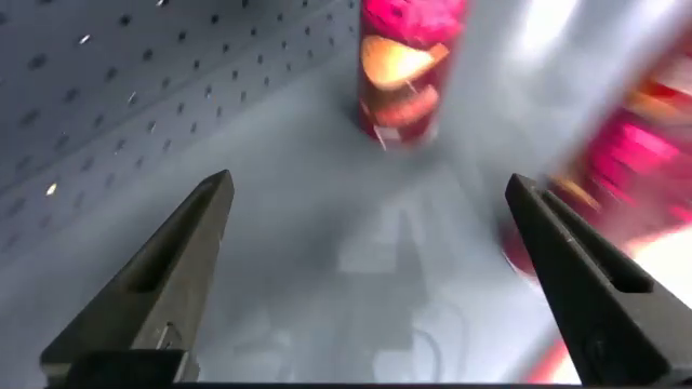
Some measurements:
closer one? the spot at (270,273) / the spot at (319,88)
The spot at (270,273)

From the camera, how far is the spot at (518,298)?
22.8 centimeters

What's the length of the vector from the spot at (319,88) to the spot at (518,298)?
24.1 centimeters

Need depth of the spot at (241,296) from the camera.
24.1 centimeters

